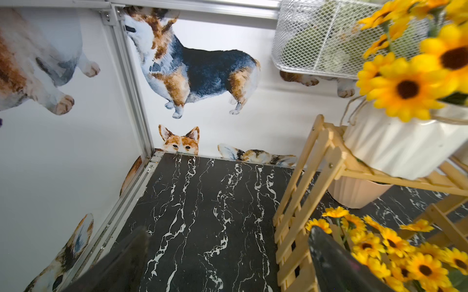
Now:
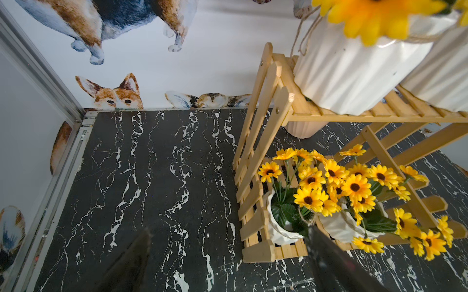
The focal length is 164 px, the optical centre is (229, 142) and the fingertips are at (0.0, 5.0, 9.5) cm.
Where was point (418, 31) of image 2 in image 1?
[454, 116]
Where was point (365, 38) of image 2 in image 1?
[401, 117]
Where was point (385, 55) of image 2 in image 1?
[428, 130]
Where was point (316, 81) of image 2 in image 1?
[366, 146]
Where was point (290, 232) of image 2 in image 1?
out of view
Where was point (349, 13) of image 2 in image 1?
[388, 103]
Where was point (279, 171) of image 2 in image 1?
[329, 229]
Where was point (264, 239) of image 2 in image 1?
out of view
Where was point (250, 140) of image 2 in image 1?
[296, 195]
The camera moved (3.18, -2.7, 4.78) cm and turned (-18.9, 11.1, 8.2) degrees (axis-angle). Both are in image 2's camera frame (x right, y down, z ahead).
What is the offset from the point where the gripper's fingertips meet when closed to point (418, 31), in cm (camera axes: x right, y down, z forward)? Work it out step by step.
Same point in image 1: (454, 116)
Lens distortion: small
With the camera's turn undone = (454, 116) rotated by (18.9, -11.1, -8.2) degrees = (393, 39)
Disparity in x = 393 − 418 = -25 px
Pixels from centre = 393 − 229 = 164 px
Depth = (focal length × move right − pixels from centre × move ahead) ÷ disparity = (164 × 3.18 − 164 × 4.78) ÷ (-25) = (521.52 − 783.92) ÷ (-25) = -262.4 ÷ (-25) = 10.5 cm
Right of the camera ≈ 12.2 cm
Down from the camera ≈ -6.7 cm
Offset = (right, down, depth) − fingertips = (12.2, -6.7, 10.5) − (0.0, 5.0, 9.5) = (12.2, -11.7, 1.0) cm
Would closing now pinch that exact spot? no
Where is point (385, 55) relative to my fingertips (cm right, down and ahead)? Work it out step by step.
Same point in image 1: (428, 130)
Lens distortion: small
With the camera's turn undone = (428, 130) rotated by (18.9, -11.1, -8.2) degrees = (372, 55)
Disparity in x = 372 − 385 = -13 px
Pixels from centre = 372 − 229 = 143 px
Depth = (focal length × move right − pixels from centre × move ahead) ÷ disparity = (164 × 3.18 − 143 × 4.78) ÷ (-13) = (521.52 − 683.54) ÷ (-13) = -162.02 ÷ (-13) = 12.5 cm
Right of the camera ≈ 12.1 cm
Down from the camera ≈ -6.3 cm
Offset = (right, down, depth) − fingertips = (12.1, -6.3, 12.5) − (0.0, 5.0, 9.5) = (12.1, -11.3, 3.0) cm
Would closing now pinch that exact spot? no
